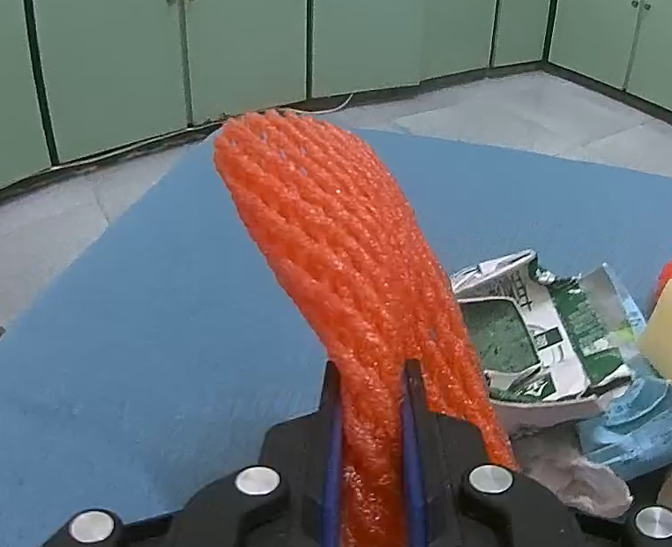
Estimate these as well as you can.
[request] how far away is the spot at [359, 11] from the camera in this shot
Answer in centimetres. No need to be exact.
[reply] 168
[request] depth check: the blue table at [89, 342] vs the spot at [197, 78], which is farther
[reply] spot at [197, 78]
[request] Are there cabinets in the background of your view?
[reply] Yes, pale green ones.
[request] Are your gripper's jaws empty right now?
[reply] No, they are closed around an orange mesh item.
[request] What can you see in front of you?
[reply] My gripper is holding an orange foam mesh sleeve over a blue surface, with a crumpled green and white carton and other items to the right and pale green cabinets behind.
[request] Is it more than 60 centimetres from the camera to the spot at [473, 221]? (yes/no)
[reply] No
